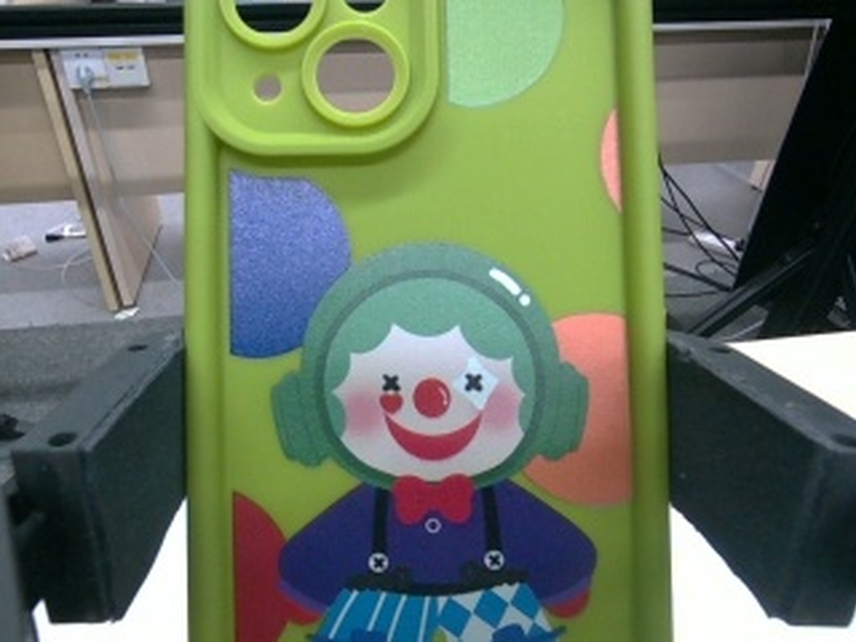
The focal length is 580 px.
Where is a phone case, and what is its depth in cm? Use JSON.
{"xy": [429, 434], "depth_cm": 8.2}
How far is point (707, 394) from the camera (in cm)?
7.3
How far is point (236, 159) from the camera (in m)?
0.082
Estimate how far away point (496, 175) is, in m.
0.083
